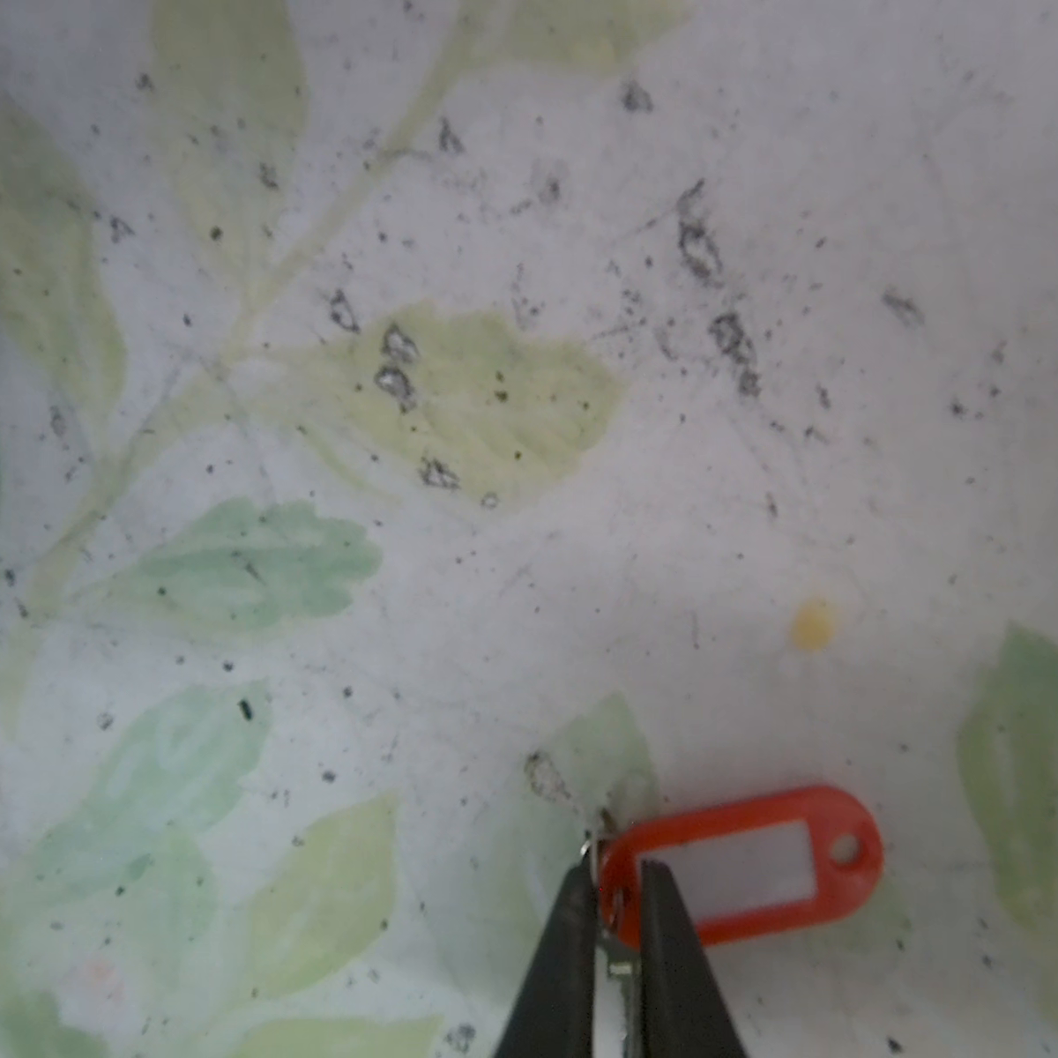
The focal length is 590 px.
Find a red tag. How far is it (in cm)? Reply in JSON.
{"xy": [776, 861], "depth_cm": 10.2}
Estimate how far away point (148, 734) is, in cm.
10.6
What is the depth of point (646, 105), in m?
0.091
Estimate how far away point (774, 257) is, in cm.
9.3
